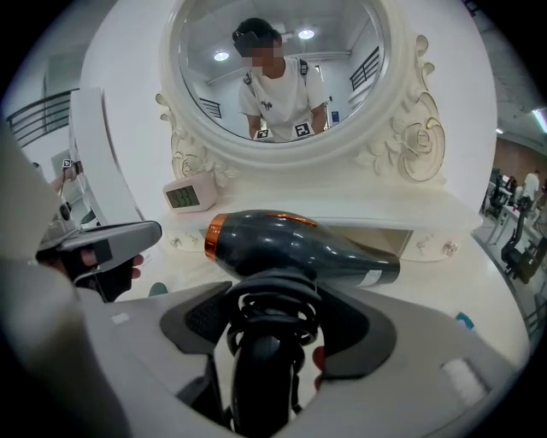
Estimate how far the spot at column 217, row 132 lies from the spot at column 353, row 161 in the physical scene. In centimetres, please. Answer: 27.7
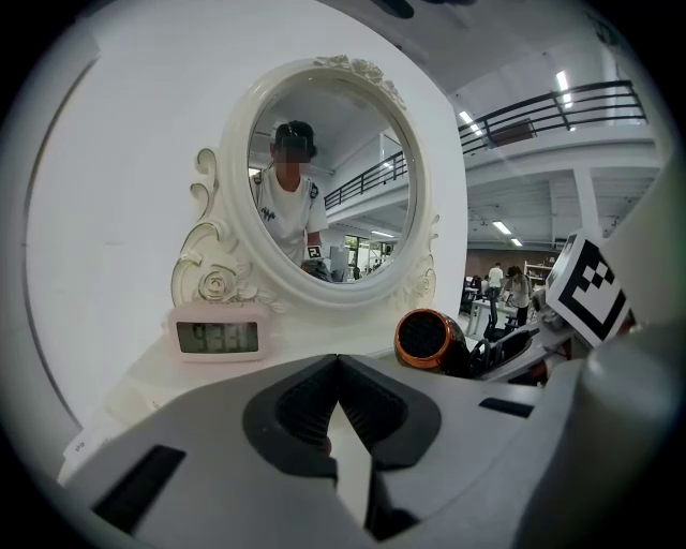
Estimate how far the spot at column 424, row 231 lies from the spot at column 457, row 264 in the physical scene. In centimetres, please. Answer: 31.4
